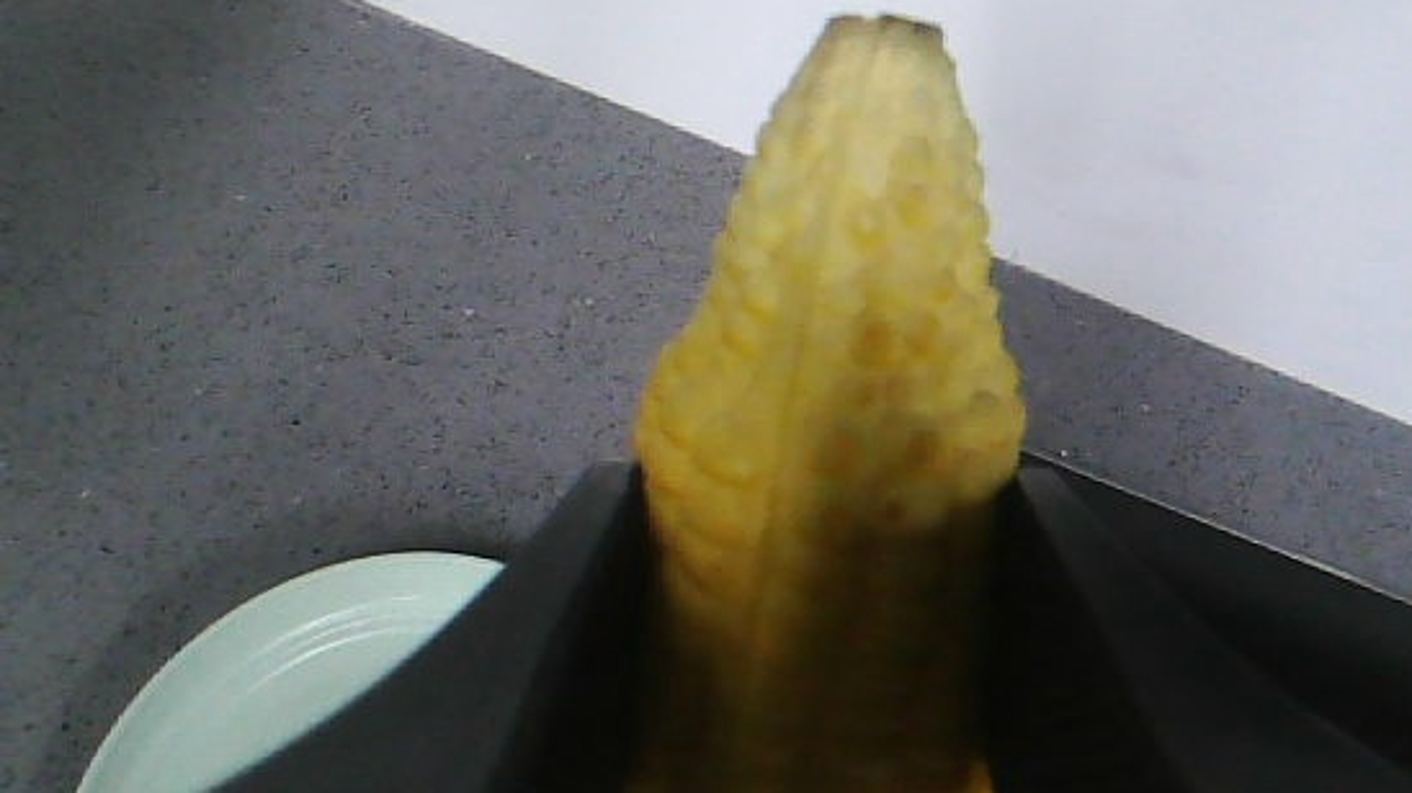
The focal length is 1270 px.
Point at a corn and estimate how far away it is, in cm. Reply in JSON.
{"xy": [833, 413], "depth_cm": 10.0}
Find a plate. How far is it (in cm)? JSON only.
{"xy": [305, 644], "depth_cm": 42.6}
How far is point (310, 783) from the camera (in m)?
0.07
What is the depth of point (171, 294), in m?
0.50
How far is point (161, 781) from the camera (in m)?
0.39
